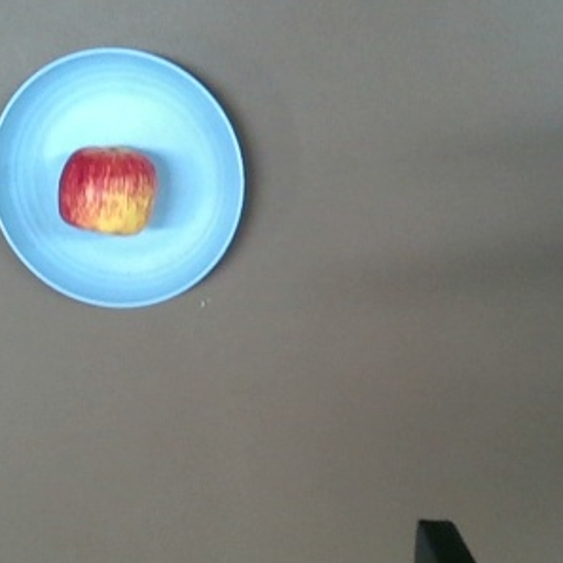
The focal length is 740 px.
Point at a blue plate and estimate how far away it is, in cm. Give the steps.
Pixel: (99, 97)
Opposite edges: (116, 48), (116, 306)
Size in the image = 306 - 48 = 258 px
Actual size ≈ 19.9 cm
Depth = focal length * actual size / size in the image = 740 * 19.9 / 258 = 57.1 cm
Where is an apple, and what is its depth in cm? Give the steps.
Pixel: (108, 182)
Opposite edges: (59, 190), (156, 190)
Size in the image = 156 - 59 = 97 px
Actual size ≈ 6.9 cm
Depth = focal length * actual size / size in the image = 740 * 6.9 / 97 = 52.6 cm
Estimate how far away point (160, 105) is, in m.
0.57
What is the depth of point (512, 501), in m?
0.64
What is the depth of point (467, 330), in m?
0.60
